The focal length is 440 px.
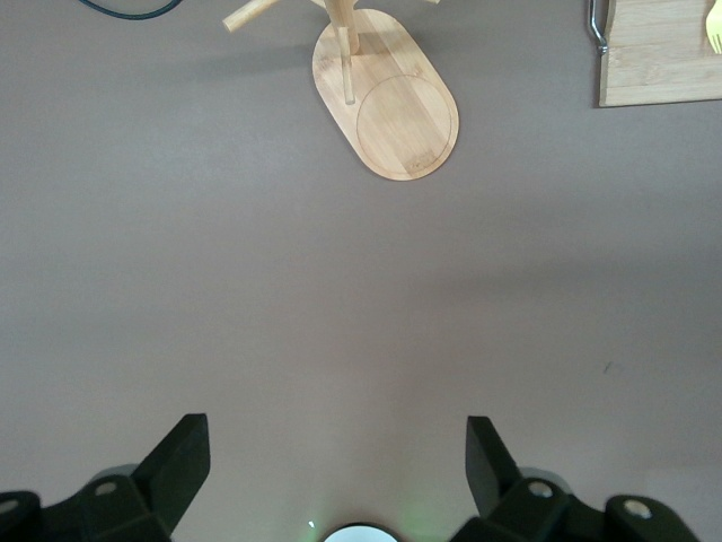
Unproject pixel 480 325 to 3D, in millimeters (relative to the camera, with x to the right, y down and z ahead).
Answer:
(164, 71, 622)

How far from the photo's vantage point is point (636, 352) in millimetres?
625

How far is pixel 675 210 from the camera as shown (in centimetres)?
57.8

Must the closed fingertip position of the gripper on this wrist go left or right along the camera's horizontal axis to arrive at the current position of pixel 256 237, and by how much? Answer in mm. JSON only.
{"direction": "left", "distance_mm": 138}

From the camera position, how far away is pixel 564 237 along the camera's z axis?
0.590 meters

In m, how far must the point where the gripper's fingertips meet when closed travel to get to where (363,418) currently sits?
0.520

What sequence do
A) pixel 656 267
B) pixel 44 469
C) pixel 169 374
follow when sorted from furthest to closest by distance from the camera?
pixel 44 469, pixel 169 374, pixel 656 267

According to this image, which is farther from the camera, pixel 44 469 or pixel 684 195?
pixel 44 469

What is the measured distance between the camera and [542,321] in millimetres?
618

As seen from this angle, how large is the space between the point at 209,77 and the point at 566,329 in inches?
23.32

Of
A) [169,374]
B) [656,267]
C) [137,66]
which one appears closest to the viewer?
[137,66]

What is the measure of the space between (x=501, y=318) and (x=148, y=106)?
0.557 metres

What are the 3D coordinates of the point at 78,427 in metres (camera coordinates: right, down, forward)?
(-0.449, 0.237, 0.680)

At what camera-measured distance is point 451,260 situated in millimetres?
602

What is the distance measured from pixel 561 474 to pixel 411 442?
0.240 metres

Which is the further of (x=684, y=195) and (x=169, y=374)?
(x=169, y=374)

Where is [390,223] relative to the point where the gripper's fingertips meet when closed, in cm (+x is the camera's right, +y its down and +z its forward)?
(4.6, -13.4, 42.9)

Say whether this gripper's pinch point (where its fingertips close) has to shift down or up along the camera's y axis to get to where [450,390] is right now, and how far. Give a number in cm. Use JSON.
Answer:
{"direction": "down", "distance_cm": 10.7}

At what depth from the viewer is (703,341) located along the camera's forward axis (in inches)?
24.31

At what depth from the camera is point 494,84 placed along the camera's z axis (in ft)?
1.803

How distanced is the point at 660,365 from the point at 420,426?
36.0 cm

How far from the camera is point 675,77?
52.7 centimetres

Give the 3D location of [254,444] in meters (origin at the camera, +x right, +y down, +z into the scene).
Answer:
(-0.171, 0.262, 0.677)

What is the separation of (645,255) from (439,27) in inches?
16.05

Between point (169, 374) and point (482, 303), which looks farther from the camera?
point (169, 374)

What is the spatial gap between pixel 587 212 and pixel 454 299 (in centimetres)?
21.1

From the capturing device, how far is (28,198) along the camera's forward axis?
1.968 feet
